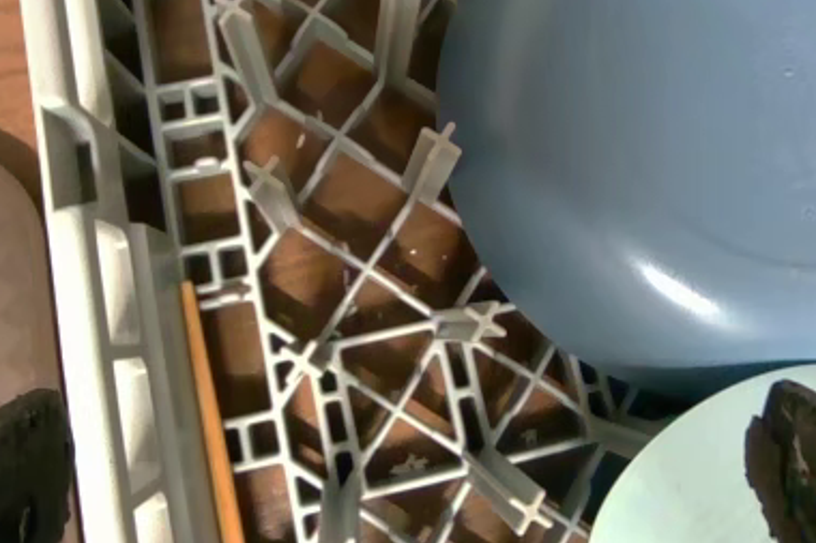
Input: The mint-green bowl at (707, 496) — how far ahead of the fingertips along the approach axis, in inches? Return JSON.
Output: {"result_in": 2.5}
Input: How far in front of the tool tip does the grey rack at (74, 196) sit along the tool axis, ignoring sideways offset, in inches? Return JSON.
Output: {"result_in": 4.1}
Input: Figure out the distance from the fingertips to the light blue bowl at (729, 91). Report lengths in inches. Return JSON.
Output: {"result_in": 6.2}
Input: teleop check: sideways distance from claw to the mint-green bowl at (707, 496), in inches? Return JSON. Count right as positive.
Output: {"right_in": 3.2}
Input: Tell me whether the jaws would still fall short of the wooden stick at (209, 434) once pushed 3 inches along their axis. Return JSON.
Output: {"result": true}
